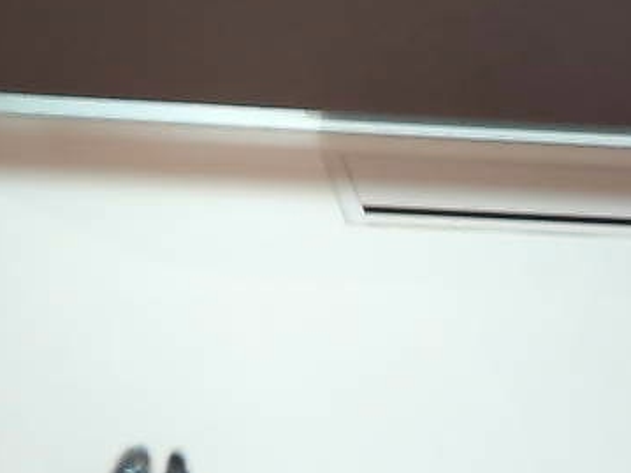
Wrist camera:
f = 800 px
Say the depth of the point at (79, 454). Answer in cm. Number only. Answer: 32.8
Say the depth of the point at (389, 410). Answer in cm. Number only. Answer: 37.7
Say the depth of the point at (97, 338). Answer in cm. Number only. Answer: 39.3
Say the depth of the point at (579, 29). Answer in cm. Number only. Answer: 62.9
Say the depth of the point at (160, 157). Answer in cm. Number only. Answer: 58.9
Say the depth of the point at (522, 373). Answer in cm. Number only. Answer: 41.7
